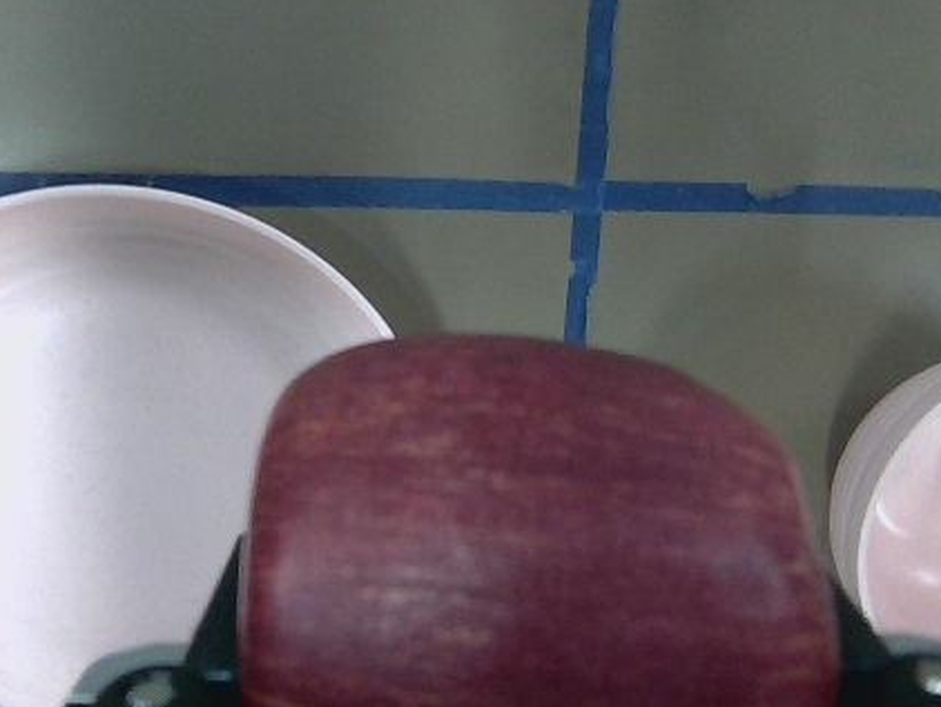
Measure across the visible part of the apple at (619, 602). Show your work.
Real size ≈ 6.7 cm
Edge pixels: (241, 602), (832, 602)
Size in pixels = 832 − 241 = 591 px
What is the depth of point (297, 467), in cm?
11.8
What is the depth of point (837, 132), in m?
0.349
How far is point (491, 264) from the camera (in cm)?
34.2
